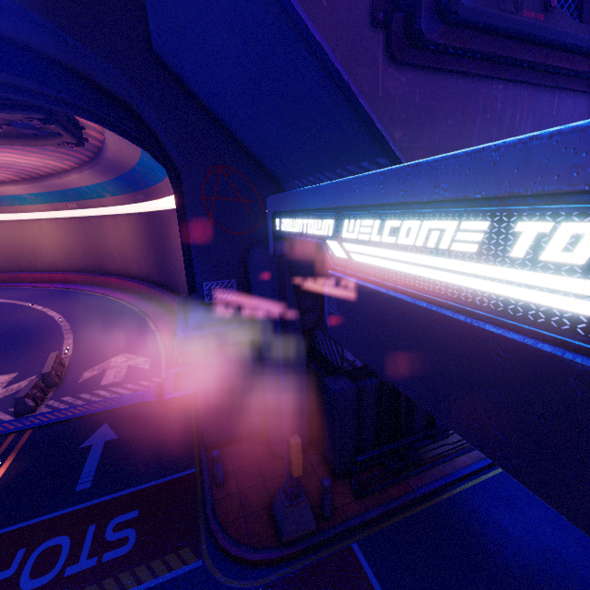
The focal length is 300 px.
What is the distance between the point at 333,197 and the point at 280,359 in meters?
3.68

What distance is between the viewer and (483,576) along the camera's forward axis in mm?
5906

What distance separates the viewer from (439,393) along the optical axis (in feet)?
6.34

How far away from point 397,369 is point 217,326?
6.71 meters

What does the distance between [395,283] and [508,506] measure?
8.54 meters

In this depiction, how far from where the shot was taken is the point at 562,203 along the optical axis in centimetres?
121

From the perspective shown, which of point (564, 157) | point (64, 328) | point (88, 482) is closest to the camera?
point (564, 157)

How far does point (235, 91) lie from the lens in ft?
18.6

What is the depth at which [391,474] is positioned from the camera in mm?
7656

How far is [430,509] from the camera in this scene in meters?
7.27

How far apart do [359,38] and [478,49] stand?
4.26 feet

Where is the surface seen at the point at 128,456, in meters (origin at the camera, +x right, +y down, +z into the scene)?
(-5.24, 5.09, 9.29)

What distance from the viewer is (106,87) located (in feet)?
26.5

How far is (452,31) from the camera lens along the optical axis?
9.89ft

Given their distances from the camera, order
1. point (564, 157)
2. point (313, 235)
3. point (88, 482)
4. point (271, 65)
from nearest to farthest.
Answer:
point (564, 157)
point (313, 235)
point (271, 65)
point (88, 482)

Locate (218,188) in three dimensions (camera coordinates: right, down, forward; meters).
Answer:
(-2.07, -2.86, 7.93)

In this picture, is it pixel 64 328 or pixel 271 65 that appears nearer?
pixel 271 65

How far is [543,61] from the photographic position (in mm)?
3547

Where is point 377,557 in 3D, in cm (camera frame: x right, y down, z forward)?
(177, 561, 631)

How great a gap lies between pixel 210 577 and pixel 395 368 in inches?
273

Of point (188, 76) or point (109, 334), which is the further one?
point (109, 334)

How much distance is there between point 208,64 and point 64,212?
3768cm

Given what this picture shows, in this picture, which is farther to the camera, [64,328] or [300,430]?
[64,328]
